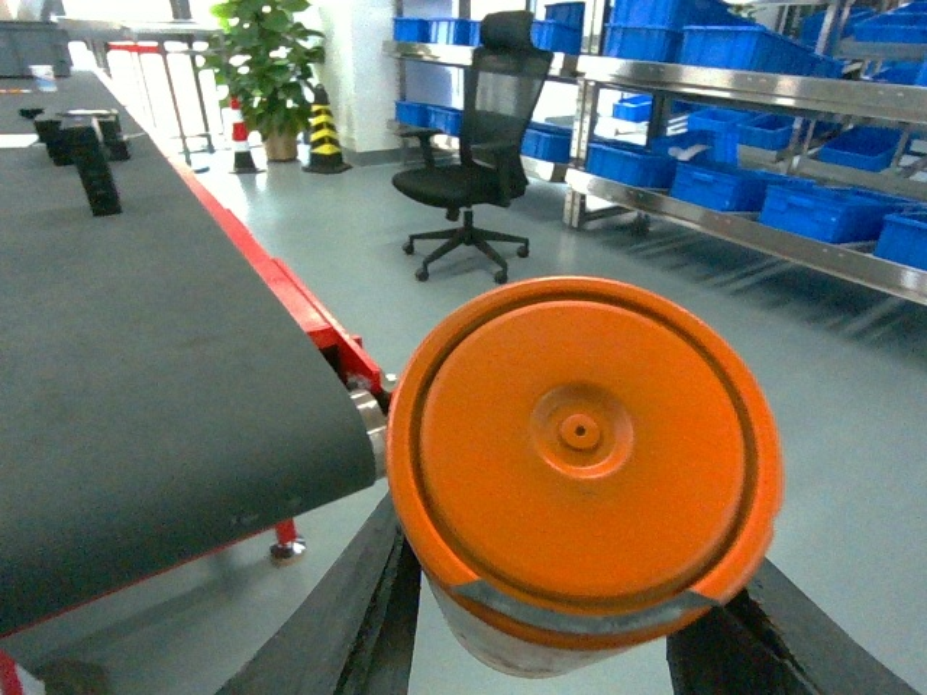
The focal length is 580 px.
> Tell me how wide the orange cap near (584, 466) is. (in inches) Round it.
2 inches
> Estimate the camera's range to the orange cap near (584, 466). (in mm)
66 millimetres
